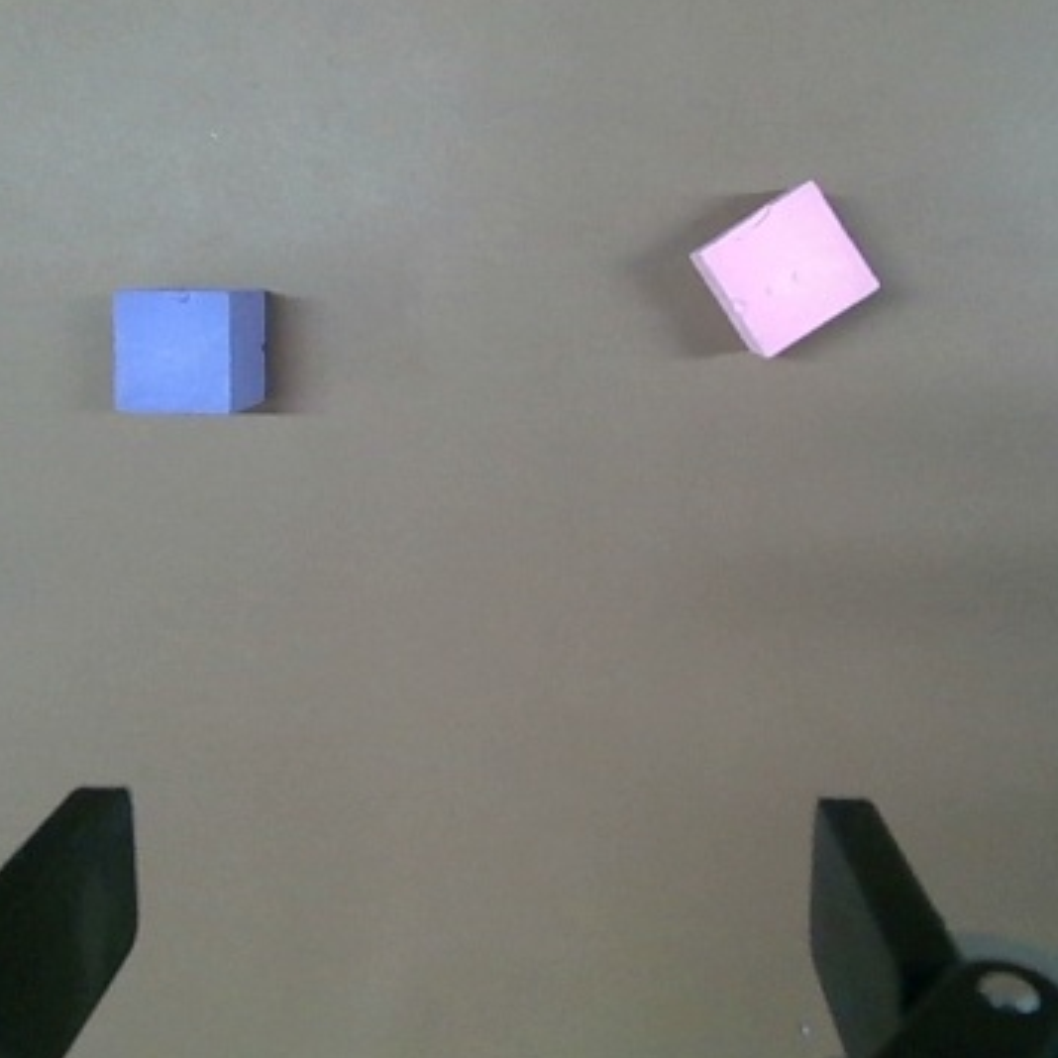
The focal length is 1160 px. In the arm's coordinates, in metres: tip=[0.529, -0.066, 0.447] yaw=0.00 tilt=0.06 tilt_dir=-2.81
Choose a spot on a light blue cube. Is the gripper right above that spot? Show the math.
Light blue cube: at (191, 349)
Where the gripper would land: (576, 448)
Offset right in the picture ~ -0.186 m
Offset up in the picture ~ 0.059 m
Picture right, in the arm's axes = (cos(yaw), sin(yaw)) = (cos(0.00), sin(0.00)) = (1.000, 0.000)
Picture up, in the arm's axes = (-sin(yaw), cos(yaw)) = (0.000, 1.000)
Move = offset right * picture right + offset up * picture up = -0.186 * (1.000, 0.000) + 0.059 * (0.000, 1.000) = (-0.186, 0.059) m
Goal = tip + move = (0.529, -0.066) + (-0.186, 0.059) = (0.343, -0.007) m
Distance to move = sqrt((-0.186)**2 + 0.059**2) = 0.195 m
Lined up (within 0.02 m)? 0.195 >= 0.02, so no
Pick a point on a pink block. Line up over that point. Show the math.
Pink block: at (786, 268)
Where the gripper would land: (576, 448)
Offset right in the picture ~ 0.101 m
Offset up in the picture ~ 0.091 m
Picture right, in the arm's axes = (cos(yaw), sin(yaw)) = (cos(0.00), sin(0.00)) = (1.000, 0.000)
Picture up, in the arm's axes = (-sin(yaw), cos(yaw)) = (0.000, 1.000)
Move = offset right * picture right + offset up * picture up = 0.101 * (1.000, 0.000) + 0.091 * (0.000, 1.000) = (0.101, 0.091) m
Goal = tip + move = (0.529, -0.066) + (0.101, 0.091) = (0.630, 0.025) m
Distance to move = sqrt(0.101**2 + 0.091**2) = 0.136 m
Already lined up (within 0.02 m)? 0.136 >= 0.02, so no
